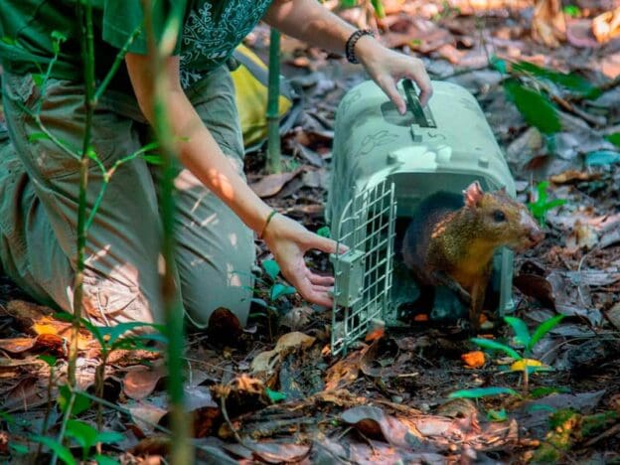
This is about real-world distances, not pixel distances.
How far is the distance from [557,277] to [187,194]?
5.04 ft

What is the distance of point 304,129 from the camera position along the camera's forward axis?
5617 mm

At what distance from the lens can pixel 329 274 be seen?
13.7 ft

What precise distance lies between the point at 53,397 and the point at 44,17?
1.34m

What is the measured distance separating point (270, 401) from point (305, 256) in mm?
1611

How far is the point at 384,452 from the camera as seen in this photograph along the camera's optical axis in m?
2.57

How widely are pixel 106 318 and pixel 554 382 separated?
5.24 ft

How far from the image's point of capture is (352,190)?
12.1 ft

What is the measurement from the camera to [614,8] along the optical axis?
282 inches

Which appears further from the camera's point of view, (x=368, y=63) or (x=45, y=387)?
(x=368, y=63)

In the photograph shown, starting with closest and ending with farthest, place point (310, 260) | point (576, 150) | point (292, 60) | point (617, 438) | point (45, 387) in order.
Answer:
1. point (617, 438)
2. point (45, 387)
3. point (310, 260)
4. point (576, 150)
5. point (292, 60)

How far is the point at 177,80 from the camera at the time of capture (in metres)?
3.07

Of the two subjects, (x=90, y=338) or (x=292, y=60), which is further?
(x=292, y=60)

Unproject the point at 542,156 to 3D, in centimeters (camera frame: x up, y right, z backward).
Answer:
(41, 125, -523)

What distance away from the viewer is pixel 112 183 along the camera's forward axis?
11.7ft

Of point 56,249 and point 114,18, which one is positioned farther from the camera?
point 56,249

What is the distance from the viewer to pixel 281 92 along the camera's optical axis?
5523 mm

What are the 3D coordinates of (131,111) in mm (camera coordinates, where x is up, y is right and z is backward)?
(446, -659, -3600)

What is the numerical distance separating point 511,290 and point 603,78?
274cm

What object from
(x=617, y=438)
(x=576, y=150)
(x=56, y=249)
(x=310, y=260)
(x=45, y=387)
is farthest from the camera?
(x=576, y=150)

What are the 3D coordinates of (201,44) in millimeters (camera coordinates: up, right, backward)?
(659, -381, -3408)

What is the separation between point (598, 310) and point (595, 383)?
73cm

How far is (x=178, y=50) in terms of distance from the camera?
2.96 metres
